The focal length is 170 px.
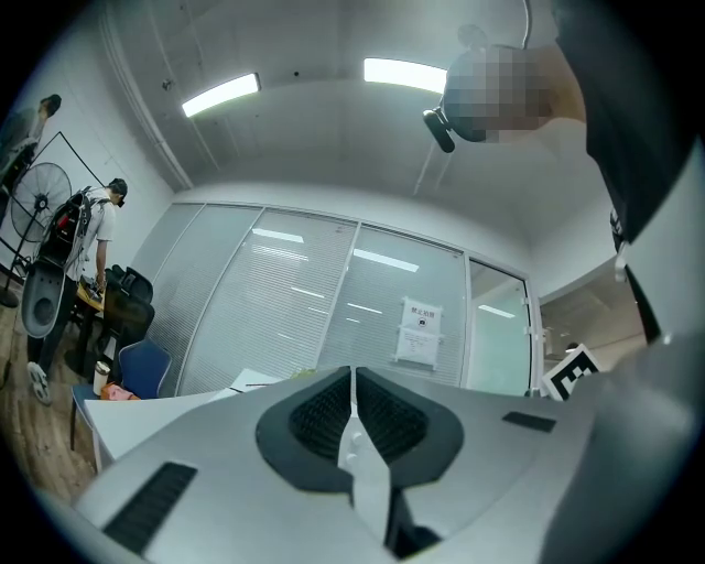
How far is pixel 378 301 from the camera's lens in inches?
55.72

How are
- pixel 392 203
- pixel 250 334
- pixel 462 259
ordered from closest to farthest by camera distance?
pixel 250 334 < pixel 462 259 < pixel 392 203

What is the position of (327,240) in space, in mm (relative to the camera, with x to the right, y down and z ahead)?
(-259, -430, 1672)

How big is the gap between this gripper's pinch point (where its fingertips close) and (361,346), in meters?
1.243

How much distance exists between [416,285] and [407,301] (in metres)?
0.190

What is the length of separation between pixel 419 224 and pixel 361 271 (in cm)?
93.4

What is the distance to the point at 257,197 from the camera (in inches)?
78.21

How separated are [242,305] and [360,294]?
3.606ft

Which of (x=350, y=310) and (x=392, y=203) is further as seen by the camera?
(x=392, y=203)

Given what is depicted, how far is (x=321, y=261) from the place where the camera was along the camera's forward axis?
1.568 metres

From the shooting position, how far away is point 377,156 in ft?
6.830

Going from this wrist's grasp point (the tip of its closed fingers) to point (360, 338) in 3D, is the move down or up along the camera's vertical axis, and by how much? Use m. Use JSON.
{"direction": "down", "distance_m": 0.399}

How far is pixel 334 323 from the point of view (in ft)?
4.379

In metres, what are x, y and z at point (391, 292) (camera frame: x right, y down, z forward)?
(0.344, 0.090, 1.451)

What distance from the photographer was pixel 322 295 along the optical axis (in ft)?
4.690

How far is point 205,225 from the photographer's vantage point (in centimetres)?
181.4

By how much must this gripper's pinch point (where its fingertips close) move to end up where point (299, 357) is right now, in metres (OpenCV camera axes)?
(-0.434, 0.544, 1.110)

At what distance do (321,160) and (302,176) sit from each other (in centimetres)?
49.6

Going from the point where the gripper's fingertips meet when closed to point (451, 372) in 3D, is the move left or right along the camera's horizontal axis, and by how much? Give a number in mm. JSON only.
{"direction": "right", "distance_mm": 813}

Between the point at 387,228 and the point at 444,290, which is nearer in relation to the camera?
the point at 444,290

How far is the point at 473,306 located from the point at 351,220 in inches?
61.67

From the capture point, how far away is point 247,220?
5.950 ft

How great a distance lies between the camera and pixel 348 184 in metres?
2.044

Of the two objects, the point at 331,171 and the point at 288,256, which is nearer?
the point at 288,256

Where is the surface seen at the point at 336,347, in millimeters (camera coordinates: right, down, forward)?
(-129, 516, 1258)

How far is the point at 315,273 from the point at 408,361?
1104mm

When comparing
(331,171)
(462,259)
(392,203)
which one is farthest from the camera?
(331,171)
